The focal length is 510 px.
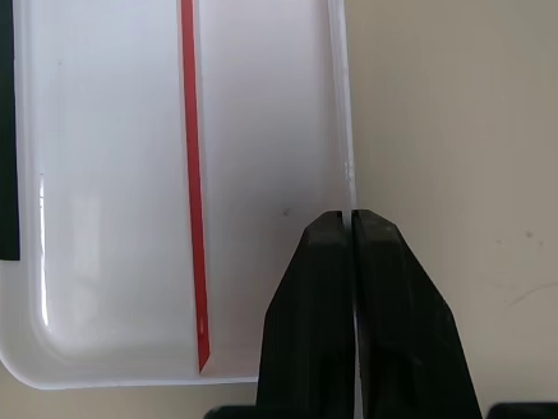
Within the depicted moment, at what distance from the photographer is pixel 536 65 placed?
129 millimetres

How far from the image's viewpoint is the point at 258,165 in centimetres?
13.0

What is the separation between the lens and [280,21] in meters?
0.132

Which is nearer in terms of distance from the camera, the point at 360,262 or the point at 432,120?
the point at 360,262

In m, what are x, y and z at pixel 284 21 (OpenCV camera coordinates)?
(0.001, -0.050, 0.132)

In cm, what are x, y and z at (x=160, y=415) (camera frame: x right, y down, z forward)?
(-3.0, 5.3, 13.1)

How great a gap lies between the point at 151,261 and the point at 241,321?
2.7 cm

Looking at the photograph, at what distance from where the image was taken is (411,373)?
7.0 cm

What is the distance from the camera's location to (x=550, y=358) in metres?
0.122

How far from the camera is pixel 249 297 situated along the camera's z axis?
126 millimetres

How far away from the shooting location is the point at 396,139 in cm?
13.4

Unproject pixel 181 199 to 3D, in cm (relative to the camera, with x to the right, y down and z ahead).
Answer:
(-2.4, -0.2, 13.0)

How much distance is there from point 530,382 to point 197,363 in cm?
8.4

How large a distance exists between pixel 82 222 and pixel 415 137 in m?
0.089

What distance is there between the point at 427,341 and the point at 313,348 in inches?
0.67

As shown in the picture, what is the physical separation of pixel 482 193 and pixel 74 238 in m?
0.105

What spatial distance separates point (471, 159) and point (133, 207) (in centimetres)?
8.9

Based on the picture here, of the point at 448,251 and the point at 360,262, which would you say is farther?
the point at 448,251

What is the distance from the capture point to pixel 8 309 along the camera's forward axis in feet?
0.412

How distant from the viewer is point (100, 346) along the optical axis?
0.128 metres

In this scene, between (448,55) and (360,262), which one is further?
(448,55)
